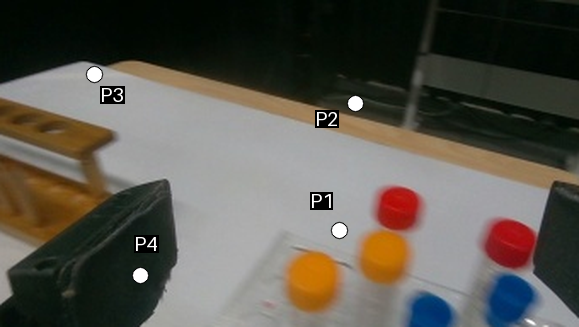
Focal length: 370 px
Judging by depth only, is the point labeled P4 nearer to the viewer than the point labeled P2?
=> Yes
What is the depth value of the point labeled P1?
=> Approx. 32.8 centimeters
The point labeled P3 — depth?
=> Approx. 63.9 centimeters
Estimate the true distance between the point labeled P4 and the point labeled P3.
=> Approx. 66.0 centimeters
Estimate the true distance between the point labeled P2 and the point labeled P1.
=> Approx. 183.8 centimeters
